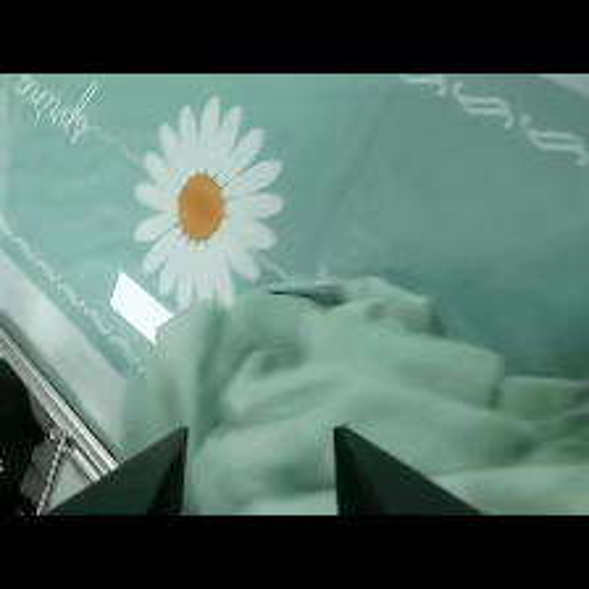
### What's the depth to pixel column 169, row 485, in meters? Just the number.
0.166

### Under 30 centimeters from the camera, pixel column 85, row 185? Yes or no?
No.

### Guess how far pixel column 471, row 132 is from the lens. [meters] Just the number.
0.263

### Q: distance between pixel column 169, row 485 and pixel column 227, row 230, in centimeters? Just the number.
21.8

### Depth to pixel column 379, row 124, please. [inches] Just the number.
11.4

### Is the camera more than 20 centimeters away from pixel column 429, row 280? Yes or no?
Yes.

